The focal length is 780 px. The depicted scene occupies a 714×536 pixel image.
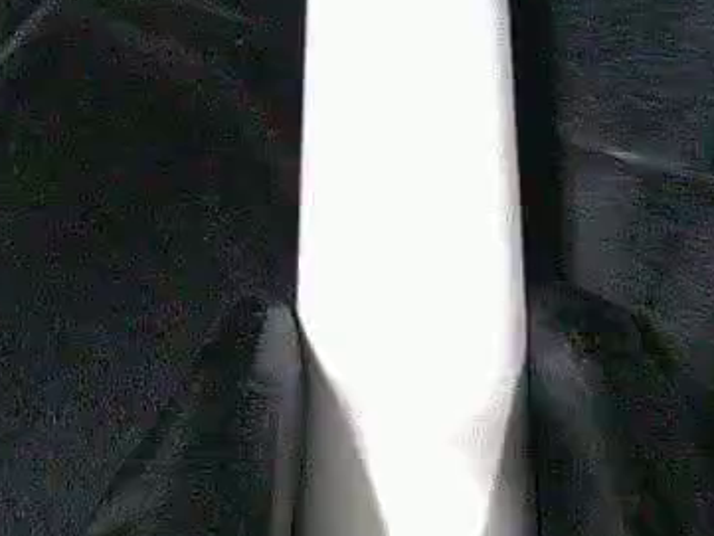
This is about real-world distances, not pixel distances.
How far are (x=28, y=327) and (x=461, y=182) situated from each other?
75mm

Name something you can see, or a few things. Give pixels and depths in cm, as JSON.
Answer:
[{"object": "white leg", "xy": [406, 190], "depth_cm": 10.3}]

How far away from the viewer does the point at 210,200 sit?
0.130 m

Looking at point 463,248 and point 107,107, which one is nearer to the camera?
point 463,248

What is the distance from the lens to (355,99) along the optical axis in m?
0.111

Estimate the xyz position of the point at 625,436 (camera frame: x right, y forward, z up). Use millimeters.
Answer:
(26, 79, -17)

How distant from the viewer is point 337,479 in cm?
9.3

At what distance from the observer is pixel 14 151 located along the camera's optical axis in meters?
0.144

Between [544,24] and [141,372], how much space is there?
0.285 ft

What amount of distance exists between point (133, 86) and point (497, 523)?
101 millimetres

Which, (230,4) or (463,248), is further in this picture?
(230,4)

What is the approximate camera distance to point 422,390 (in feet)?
0.306

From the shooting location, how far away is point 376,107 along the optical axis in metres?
0.109

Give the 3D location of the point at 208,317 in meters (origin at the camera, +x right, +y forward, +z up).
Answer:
(-0.023, 0.122, -0.008)

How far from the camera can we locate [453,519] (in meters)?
0.089

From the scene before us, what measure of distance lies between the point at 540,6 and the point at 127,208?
7.8 centimetres

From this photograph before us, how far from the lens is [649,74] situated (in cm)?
12.4
